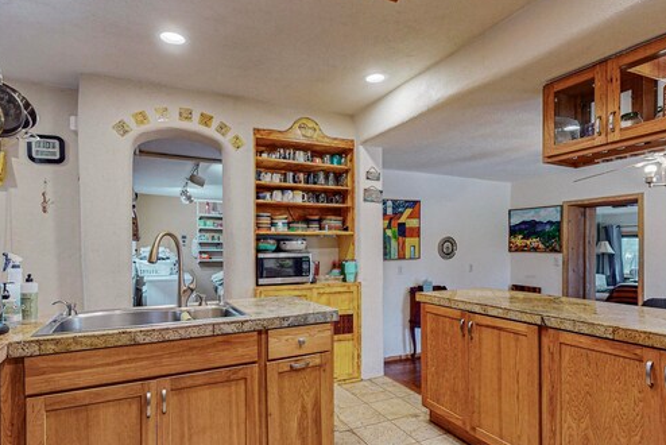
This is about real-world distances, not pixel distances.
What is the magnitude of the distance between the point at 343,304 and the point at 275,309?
5.33 ft

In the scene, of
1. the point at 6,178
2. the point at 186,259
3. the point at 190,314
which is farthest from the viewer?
the point at 186,259

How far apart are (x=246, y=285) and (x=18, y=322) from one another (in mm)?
1731

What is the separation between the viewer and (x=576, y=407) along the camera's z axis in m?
1.80

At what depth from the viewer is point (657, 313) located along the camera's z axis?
200 centimetres

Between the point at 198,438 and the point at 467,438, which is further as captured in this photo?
the point at 467,438

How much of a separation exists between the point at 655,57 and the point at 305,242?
259 centimetres

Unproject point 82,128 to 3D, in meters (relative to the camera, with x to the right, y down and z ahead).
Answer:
(-1.87, -0.69, 2.64)

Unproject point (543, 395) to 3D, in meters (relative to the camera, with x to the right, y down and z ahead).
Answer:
(1.05, 0.88, 1.94)

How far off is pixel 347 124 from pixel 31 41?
256 centimetres

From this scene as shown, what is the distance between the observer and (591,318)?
1.82m

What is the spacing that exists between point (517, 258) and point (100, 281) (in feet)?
18.2

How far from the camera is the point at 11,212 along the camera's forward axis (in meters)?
2.60

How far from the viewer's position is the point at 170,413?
1512mm

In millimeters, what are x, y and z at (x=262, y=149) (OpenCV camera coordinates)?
(-681, -677, 3478)

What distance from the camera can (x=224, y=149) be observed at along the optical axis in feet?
10.4

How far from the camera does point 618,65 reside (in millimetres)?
2133

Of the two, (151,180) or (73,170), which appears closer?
(73,170)

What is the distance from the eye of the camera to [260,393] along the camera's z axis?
1.73m

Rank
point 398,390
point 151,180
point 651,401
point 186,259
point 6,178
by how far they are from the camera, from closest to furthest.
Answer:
point 651,401, point 6,178, point 398,390, point 151,180, point 186,259

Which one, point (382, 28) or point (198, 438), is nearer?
point (198, 438)

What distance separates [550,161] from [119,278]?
123 inches

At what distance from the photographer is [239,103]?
3257mm
